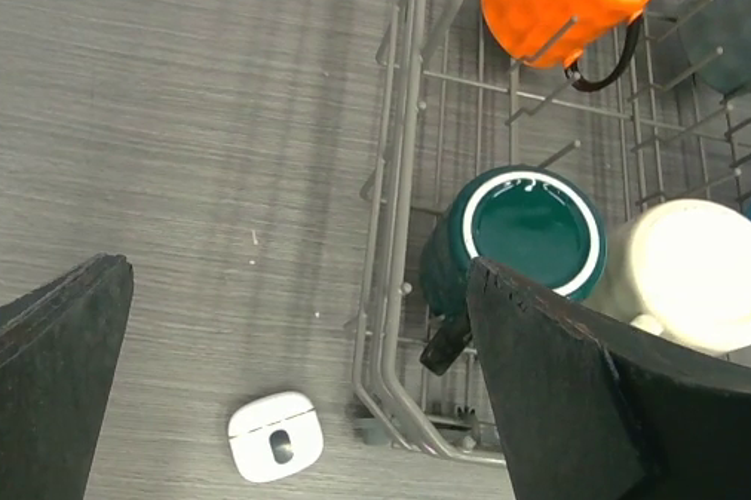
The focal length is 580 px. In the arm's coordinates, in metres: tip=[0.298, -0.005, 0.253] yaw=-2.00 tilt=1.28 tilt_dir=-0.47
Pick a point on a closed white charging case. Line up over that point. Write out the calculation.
Closed white charging case: at (276, 435)
Going straight down, the gripper lands at: (241, 368)
Gap right in the picture ≈ 0.020 m
Gap up in the picture ≈ -0.039 m
Picture right, in the arm's axes = (cos(yaw), sin(yaw)) = (cos(-2.00), sin(-2.00)) = (-0.416, -0.909)
Picture up, in the arm's axes = (-sin(yaw), cos(yaw)) = (0.909, -0.416)
Move = gap right × picture right + gap up × picture up = 0.020 × (-0.416, -0.909) + (-0.039) × (0.909, -0.416) = (-0.044, -0.002) m
New position = tip + move = (0.298, -0.005) + (-0.044, -0.002) = (0.254, -0.007) m
Distance to move = √((-0.044)² + (-0.002)²) = 0.044 m
Lined up already (within 0.02 m)? 0.044 ≥ 0.02, so no
